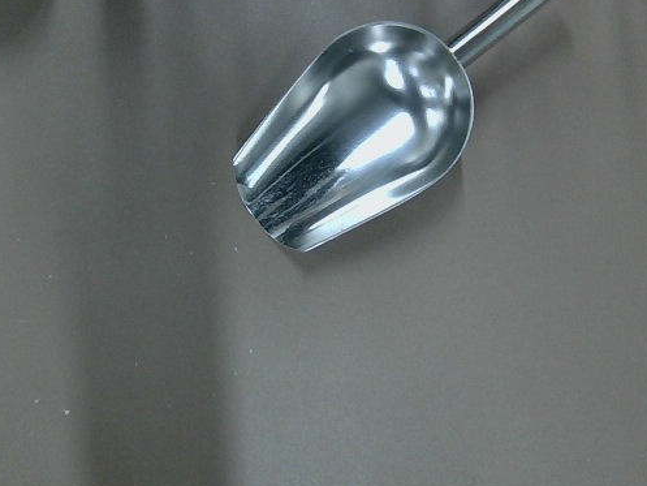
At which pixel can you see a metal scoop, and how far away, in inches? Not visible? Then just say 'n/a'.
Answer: 361,137, 13.4 inches
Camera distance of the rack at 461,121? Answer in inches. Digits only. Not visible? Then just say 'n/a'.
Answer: n/a
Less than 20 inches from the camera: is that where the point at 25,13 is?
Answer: yes
